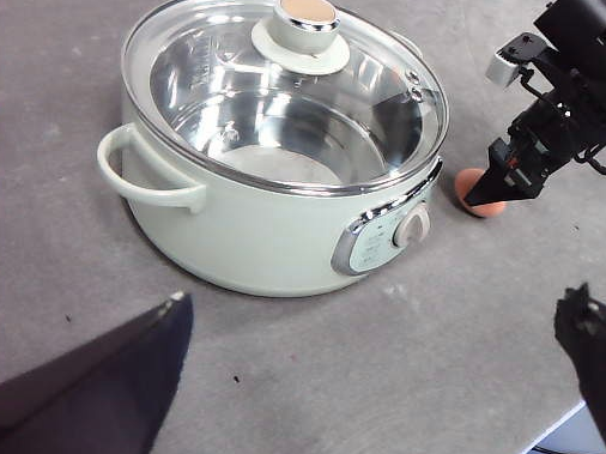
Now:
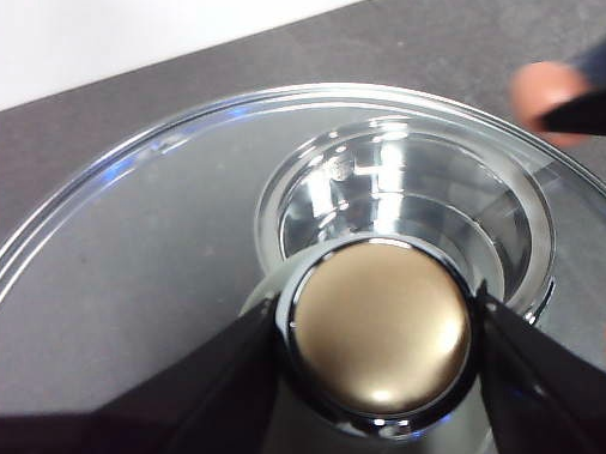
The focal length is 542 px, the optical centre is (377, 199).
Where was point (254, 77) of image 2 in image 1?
out of view
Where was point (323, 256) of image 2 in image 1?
moved
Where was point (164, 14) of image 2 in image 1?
out of view
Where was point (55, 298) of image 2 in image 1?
out of view
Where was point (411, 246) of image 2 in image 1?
moved
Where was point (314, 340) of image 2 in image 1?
moved
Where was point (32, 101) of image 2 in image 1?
out of view
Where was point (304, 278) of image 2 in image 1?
moved
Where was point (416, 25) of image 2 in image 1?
out of view
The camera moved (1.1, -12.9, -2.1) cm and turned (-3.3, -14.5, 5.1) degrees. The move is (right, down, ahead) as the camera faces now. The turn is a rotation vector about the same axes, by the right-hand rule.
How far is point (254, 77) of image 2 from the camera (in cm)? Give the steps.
In image 1: out of view, so can't triangulate
Depth by eye ≈ 77.4 cm
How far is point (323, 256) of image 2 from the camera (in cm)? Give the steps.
In image 1: it moved, so can't triangulate
Depth by eye ≈ 11.4 cm
